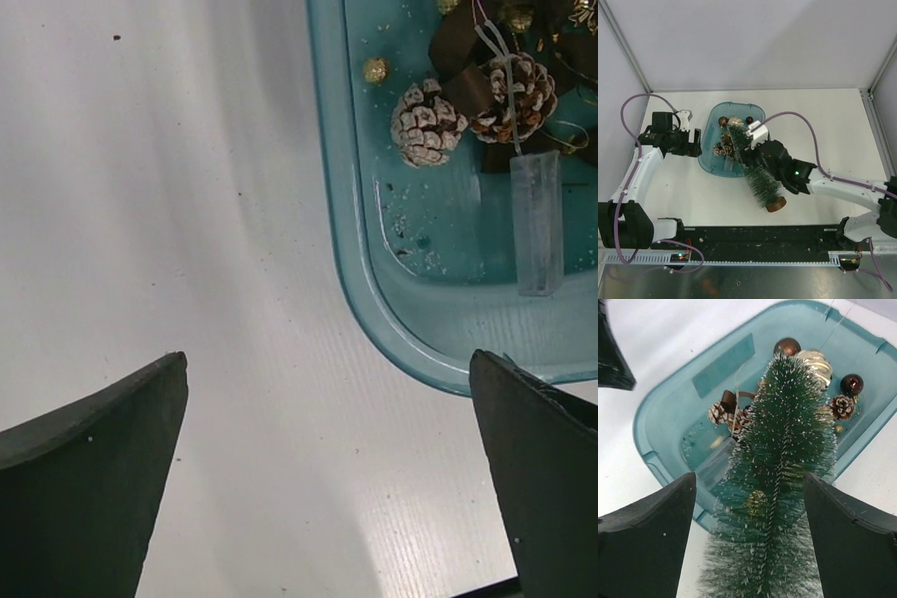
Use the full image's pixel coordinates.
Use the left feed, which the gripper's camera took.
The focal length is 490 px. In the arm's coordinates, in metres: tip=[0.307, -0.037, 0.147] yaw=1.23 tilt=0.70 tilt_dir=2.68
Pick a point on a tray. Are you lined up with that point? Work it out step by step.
Tray: pixel (332, 187)
Spot straight below the gripper: (307, 289)
Gap right in the image ~ 0.007 m
Gap up in the image ~ 0.055 m
Image right, in the arm's axes = (cos(yaw), sin(yaw)) = (cos(1.23), sin(1.23)) = (0.334, 0.942)
Image up, in the arm's axes = (-sin(yaw), cos(yaw)) = (-0.942, 0.334)
Move = gap right * image right + gap up * image up = 0.007 * (0.334, 0.942) + 0.055 * (-0.942, 0.334) = (-0.049, 0.025) m
New position = tip + move = (0.307, -0.037) + (-0.049, 0.025) = (0.258, -0.012) m
Distance to move = sqrt((-0.049)**2 + 0.025**2) = 0.055 m
Lined up (within 0.02 m)? 0.055 >= 0.02, so no
